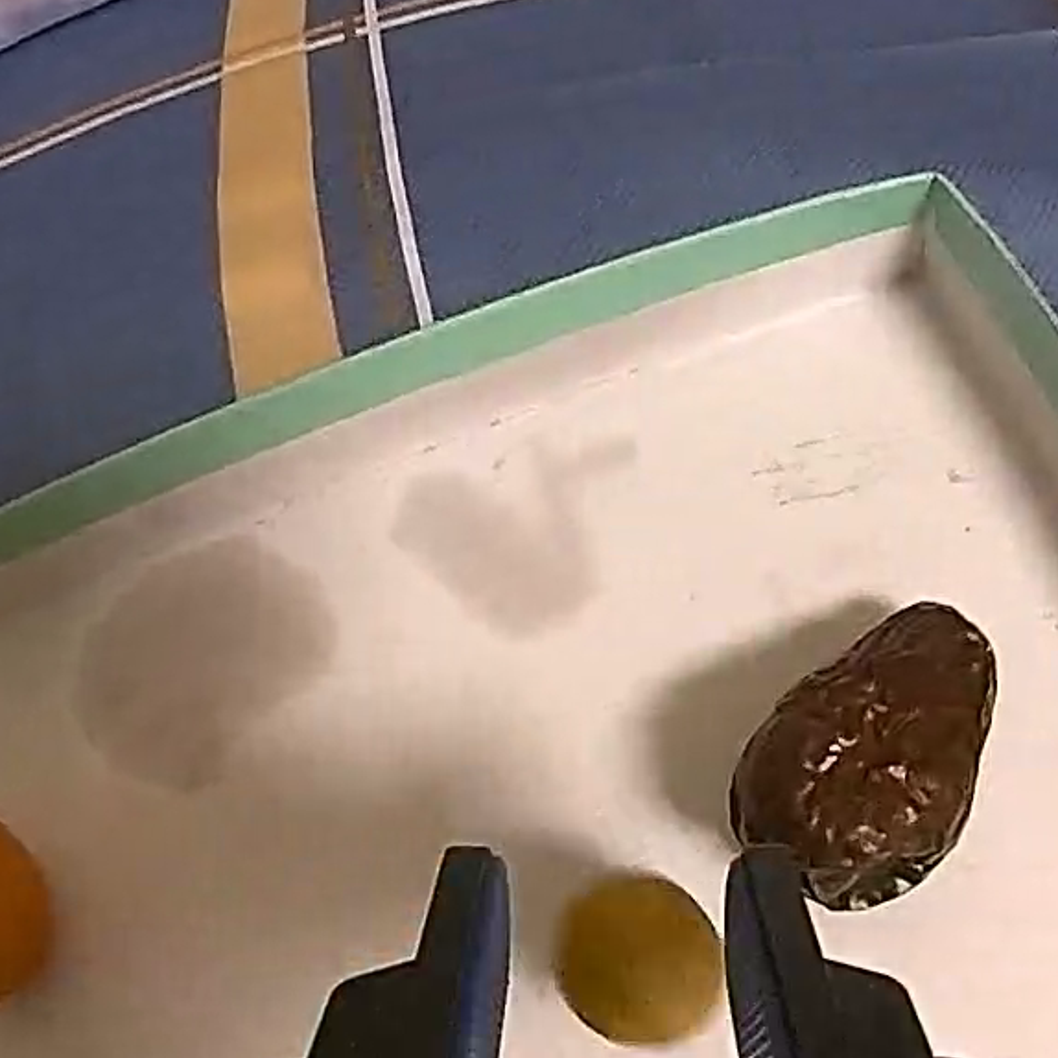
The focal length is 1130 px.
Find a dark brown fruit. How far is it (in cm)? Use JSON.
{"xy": [859, 775], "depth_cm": 15.9}
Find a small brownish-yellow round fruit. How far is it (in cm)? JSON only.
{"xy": [633, 950], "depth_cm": 16.1}
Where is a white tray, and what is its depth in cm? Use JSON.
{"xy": [500, 576], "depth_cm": 21.4}
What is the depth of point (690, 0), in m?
0.275
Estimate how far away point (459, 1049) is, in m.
0.083
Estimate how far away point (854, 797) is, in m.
0.158
